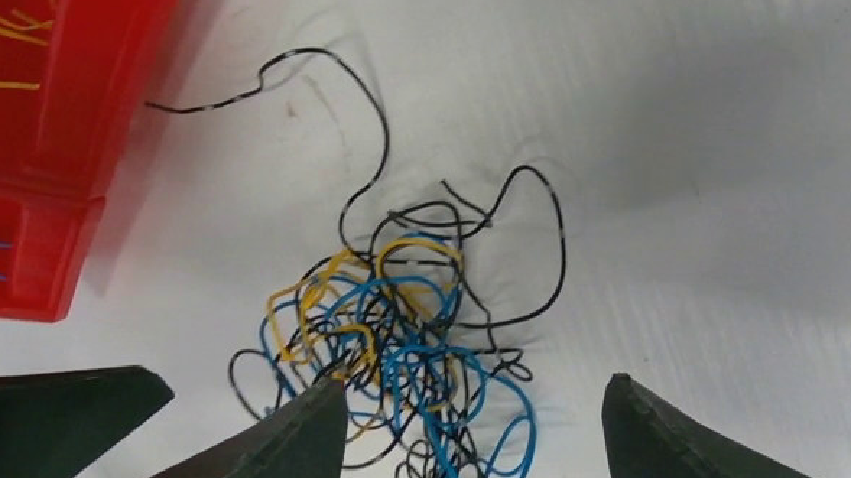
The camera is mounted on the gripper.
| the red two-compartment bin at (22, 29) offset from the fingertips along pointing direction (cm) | 16.5 |
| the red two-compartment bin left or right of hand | left |
